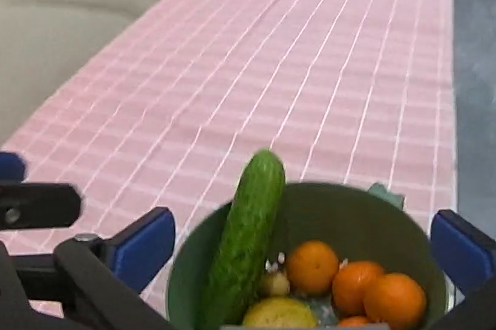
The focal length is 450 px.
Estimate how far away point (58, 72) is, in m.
0.706
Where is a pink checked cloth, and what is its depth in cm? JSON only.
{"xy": [287, 62], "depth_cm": 67.4}
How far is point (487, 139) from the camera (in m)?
1.137
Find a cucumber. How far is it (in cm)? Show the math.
Pixel: (246, 245)
Edges: (217, 241), (266, 256)
Span in pixels = √((266 - 217)² + (256 - 241)²) = 51 px
Real span ≈ 3.7 cm
Depth = focal length × real span / span in pixels = 450 × 3.7 / 51 = 32.6 cm
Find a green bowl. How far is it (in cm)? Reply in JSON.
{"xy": [359, 214], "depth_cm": 36.1}
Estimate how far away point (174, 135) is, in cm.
54.2
